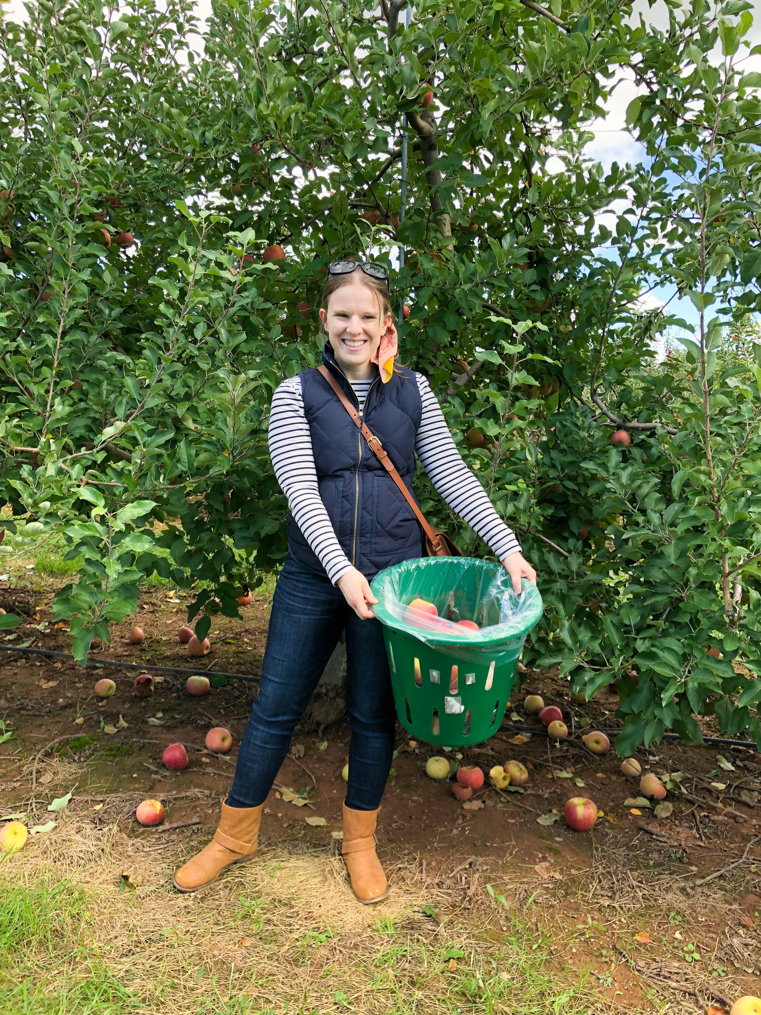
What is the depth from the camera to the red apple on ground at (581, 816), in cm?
233.8
